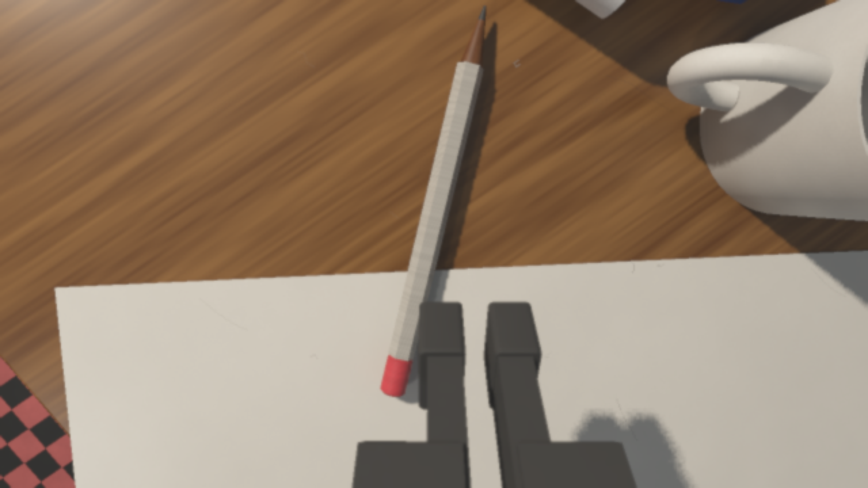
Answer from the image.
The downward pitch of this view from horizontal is 81°.
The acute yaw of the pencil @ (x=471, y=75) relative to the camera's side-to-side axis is 76°.
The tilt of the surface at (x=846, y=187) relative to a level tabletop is 90°.
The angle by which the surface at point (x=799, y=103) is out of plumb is 0°.
